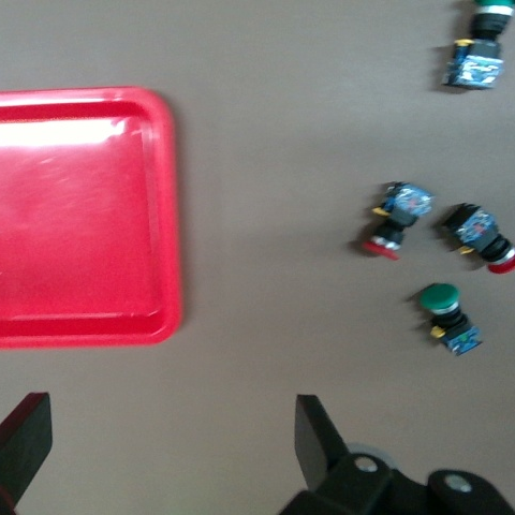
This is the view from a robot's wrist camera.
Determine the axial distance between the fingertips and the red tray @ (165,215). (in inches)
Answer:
Roughly 10.3 inches.
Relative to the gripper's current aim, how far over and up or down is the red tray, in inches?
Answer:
0.9 inches to the left and 3.4 inches up.
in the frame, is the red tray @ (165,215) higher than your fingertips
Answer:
Yes.
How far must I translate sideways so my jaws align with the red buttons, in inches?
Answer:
8.2 inches to the right.
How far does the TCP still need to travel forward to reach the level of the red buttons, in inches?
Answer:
Roughly 10.5 inches.
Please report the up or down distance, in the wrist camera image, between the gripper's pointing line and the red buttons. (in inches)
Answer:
3.2 inches up.
